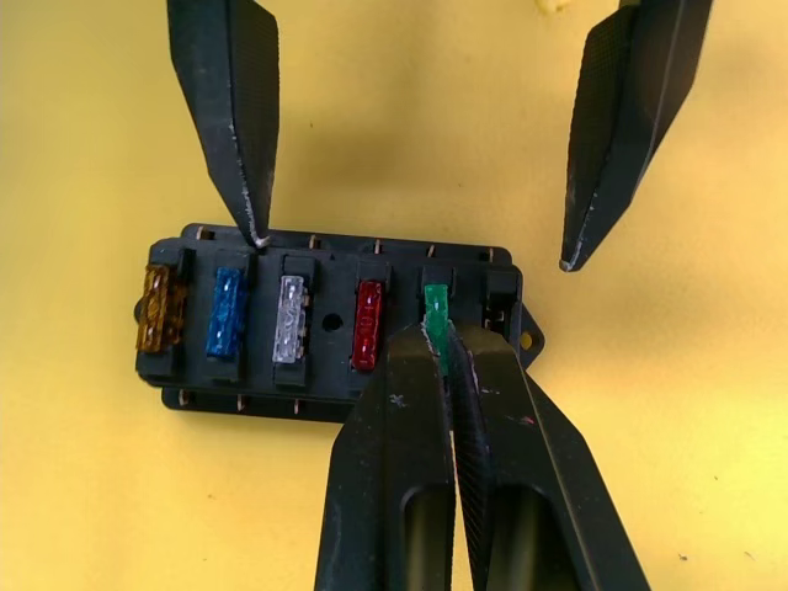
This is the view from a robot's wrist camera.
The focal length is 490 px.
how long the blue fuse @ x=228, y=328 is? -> 2.1 cm.
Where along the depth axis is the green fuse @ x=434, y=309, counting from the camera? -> 10.8 cm.
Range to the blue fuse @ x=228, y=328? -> 11.1 cm.
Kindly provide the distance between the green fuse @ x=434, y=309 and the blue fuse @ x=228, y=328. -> 4.7 cm.
